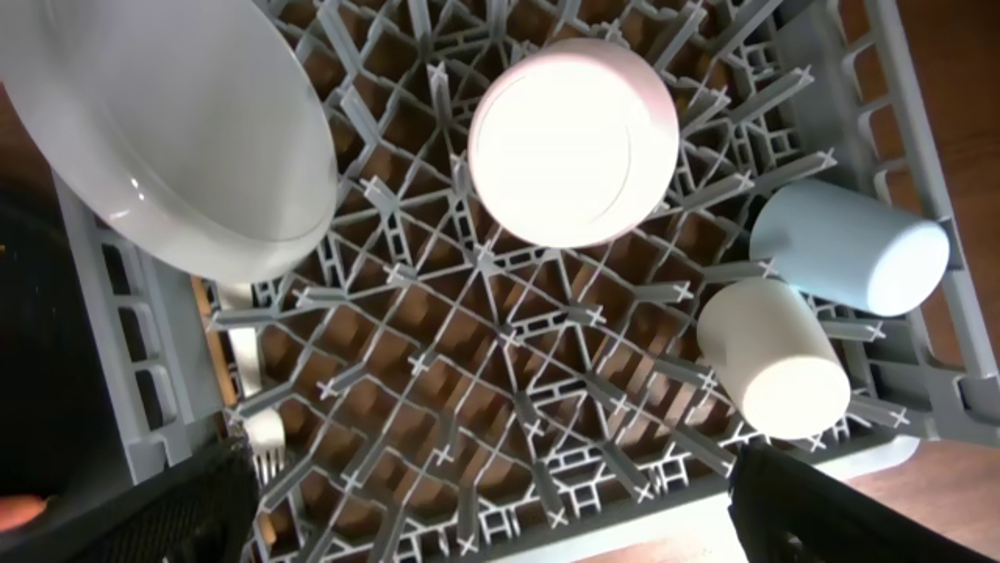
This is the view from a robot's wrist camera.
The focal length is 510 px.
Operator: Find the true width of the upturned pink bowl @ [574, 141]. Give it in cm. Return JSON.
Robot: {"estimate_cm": 11.2}
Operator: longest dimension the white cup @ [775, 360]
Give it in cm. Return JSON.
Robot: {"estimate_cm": 10.0}
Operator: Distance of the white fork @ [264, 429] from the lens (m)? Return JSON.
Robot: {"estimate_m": 0.344}
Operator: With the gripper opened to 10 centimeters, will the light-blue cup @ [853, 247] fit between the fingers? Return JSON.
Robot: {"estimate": true}
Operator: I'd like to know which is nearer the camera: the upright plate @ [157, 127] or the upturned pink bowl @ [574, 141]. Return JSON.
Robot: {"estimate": "upright plate"}
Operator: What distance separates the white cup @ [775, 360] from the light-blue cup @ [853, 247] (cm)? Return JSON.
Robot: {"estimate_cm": 8.5}
